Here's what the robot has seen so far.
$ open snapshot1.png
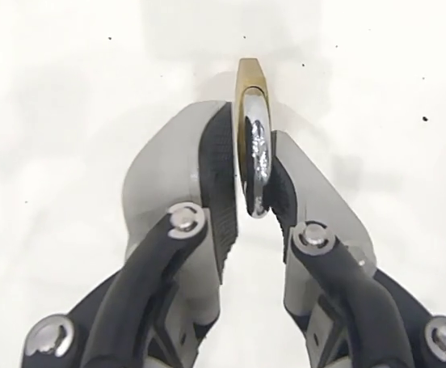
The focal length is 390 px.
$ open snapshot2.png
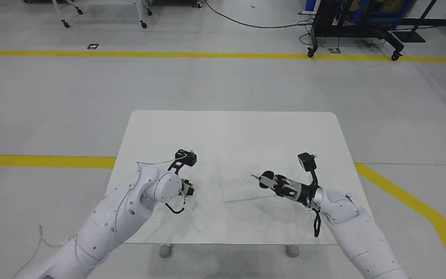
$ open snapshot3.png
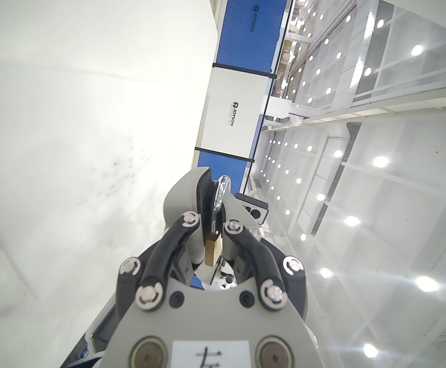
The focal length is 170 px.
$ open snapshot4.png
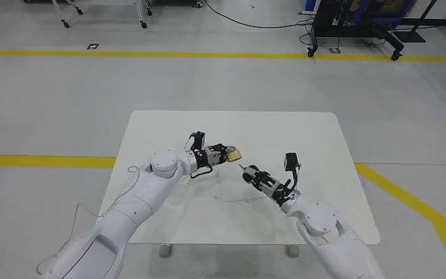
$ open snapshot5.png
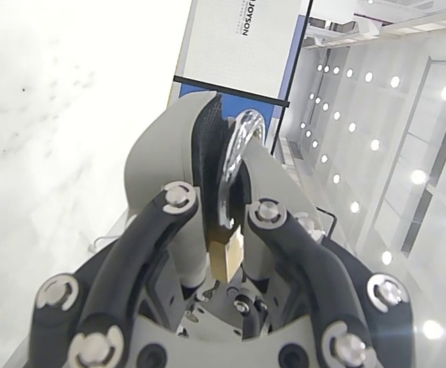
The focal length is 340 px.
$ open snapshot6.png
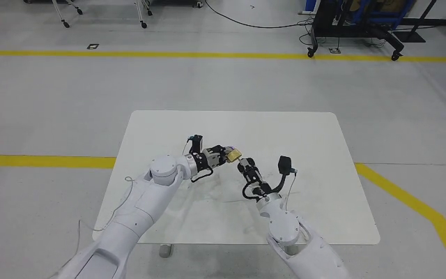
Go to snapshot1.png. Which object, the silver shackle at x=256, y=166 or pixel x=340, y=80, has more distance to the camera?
pixel x=340, y=80
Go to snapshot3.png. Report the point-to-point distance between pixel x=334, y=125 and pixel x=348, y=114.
approximately 202.1 cm
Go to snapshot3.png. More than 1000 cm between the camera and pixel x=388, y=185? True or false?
false
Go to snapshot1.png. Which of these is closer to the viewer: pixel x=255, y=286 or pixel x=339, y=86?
pixel x=339, y=86
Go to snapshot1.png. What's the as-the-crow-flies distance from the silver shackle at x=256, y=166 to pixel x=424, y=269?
approximately 15.2 cm
